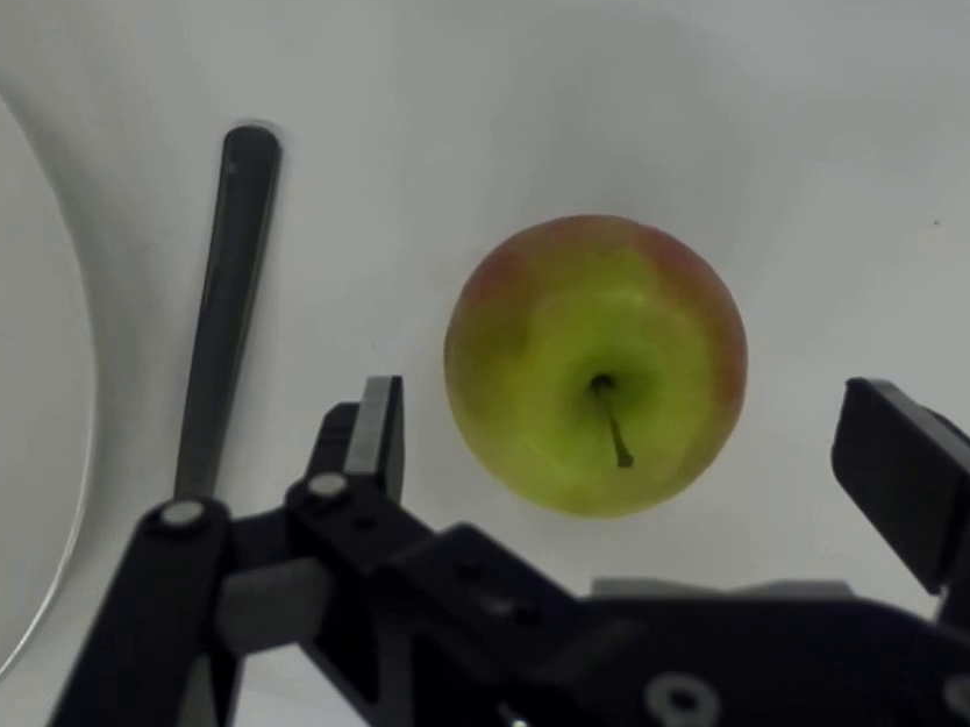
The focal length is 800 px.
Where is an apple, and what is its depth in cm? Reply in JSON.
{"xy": [597, 333], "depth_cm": 15.8}
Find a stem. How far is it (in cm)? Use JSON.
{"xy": [603, 385], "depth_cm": 16.2}
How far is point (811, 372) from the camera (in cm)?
21.9
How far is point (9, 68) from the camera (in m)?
0.213
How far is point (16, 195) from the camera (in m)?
0.195
